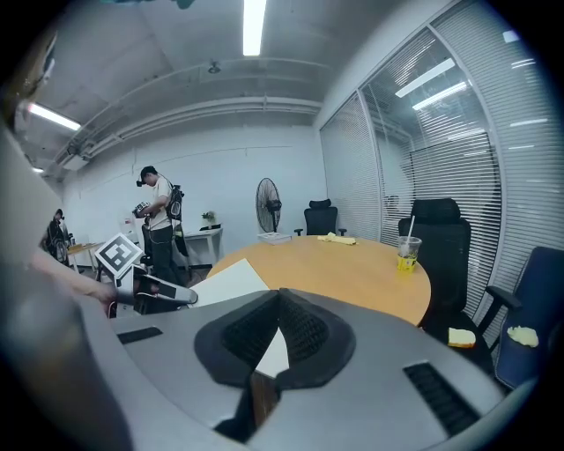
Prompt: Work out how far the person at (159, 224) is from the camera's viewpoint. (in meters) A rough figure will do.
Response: Around 1.1 m.

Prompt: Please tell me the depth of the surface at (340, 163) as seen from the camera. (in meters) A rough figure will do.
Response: Around 1.7 m.

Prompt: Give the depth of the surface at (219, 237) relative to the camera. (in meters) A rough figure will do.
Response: Around 2.2 m.

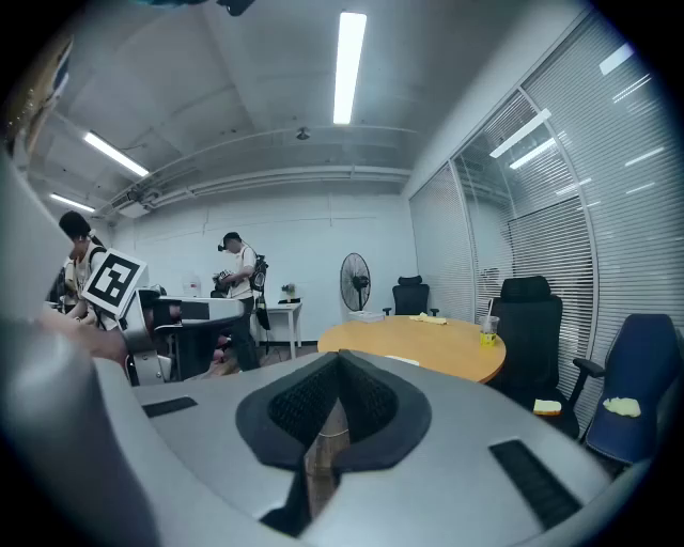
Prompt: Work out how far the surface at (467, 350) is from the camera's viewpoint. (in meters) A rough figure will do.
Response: Around 0.5 m.

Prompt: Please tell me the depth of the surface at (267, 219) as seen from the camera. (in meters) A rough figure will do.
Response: Around 2.6 m.

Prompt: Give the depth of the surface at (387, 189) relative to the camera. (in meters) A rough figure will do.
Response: Around 2.7 m.

